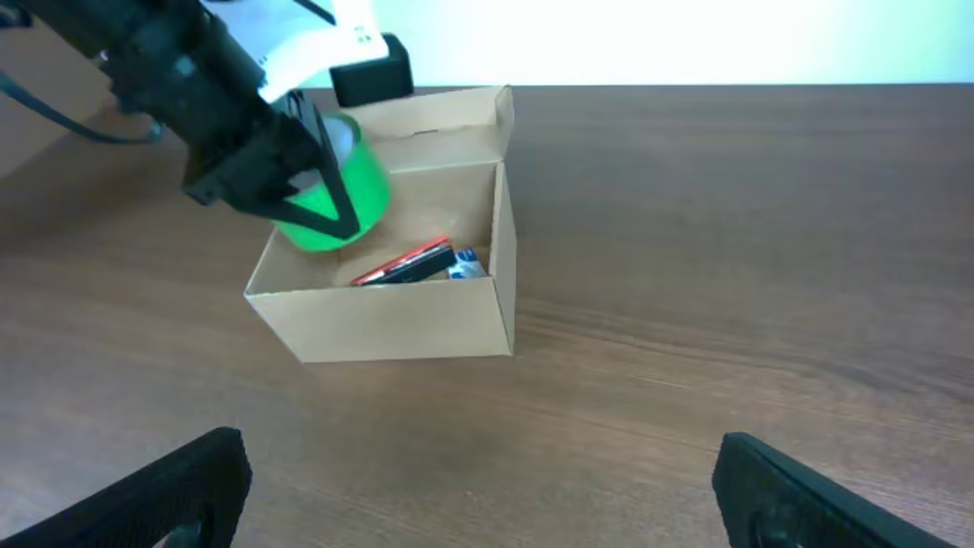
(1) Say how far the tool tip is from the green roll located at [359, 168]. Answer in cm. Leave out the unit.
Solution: 27.1
